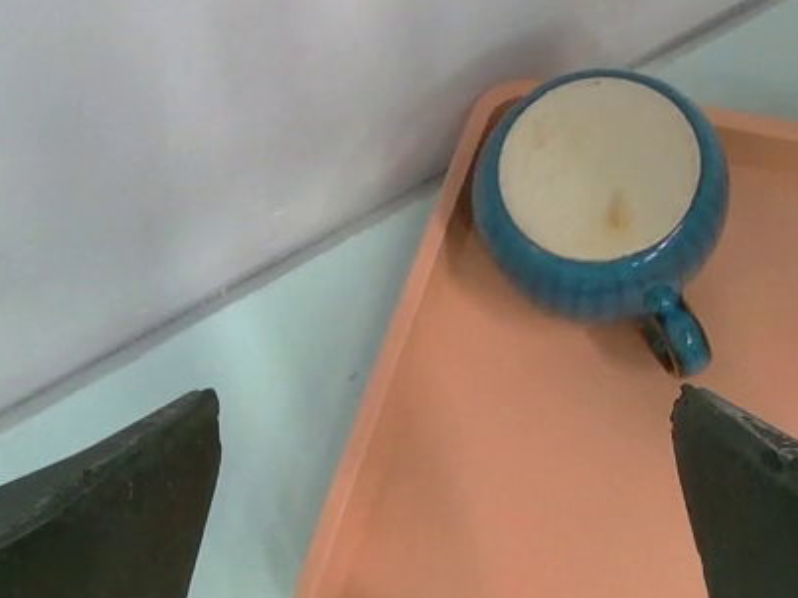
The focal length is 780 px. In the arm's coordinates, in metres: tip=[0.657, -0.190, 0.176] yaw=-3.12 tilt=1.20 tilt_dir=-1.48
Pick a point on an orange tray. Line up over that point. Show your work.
Orange tray: at (567, 520)
Going straight down, the gripper lands at: (509, 474)
Error right in the picture ~ 0.021 m
Error up in the picture ~ -0.015 m
Picture right, in the arm's axes = (cos(yaw), sin(yaw)) = (cos(-3.12), sin(-3.12)) = (-1.000, -0.022)
Picture up, in the arm's axes = (-sin(yaw), cos(yaw)) = (0.022, -1.000)
Move = error right * picture right + error up * picture up = 0.021 * (-1.000, -0.022) + (-0.015) * (0.022, -1.000) = (-0.021, 0.015) m
Goal = tip + move = (0.657, -0.190) + (-0.021, 0.015) = (0.636, -0.175) m
Distance to move = sqrt((-0.021)**2 + 0.015**2) = 0.026 m
Lined up already (within 0.02 m)? 0.026 >= 0.02, so no
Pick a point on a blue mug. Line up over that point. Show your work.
Blue mug: at (601, 194)
Going straight down, the gripper lands at: (509, 474)
Error right in the picture ~ 0.037 m
Error up in the picture ~ 0.076 m
Picture right, in the arm's axes = (cos(yaw), sin(yaw)) = (cos(-3.12), sin(-3.12)) = (-1.000, -0.022)
Picture up, in the arm's axes = (-sin(yaw), cos(yaw)) = (0.022, -1.000)
Move = error right * picture right + error up * picture up = 0.037 * (-1.000, -0.022) + 0.076 * (0.022, -1.000) = (-0.035, -0.077) m
Goal = tip + move = (0.657, -0.190) + (-0.035, -0.077) = (0.622, -0.267) m
Distance to move = sqrt((-0.035)**2 + (-0.077)**2) = 0.085 m
Lined up already (within 0.02 m)? 0.085 >= 0.02, so no
